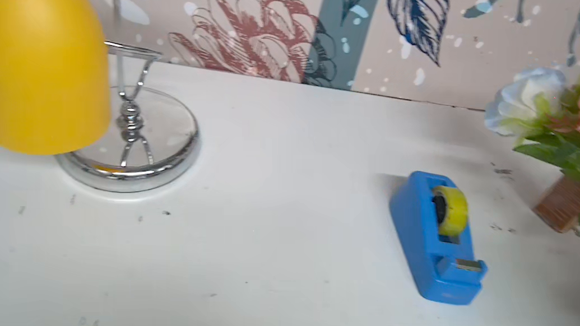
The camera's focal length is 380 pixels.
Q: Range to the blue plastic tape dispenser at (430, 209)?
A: Looks like 37.1 cm.
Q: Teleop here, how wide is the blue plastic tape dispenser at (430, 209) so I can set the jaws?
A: That'd be about 6.5 cm.
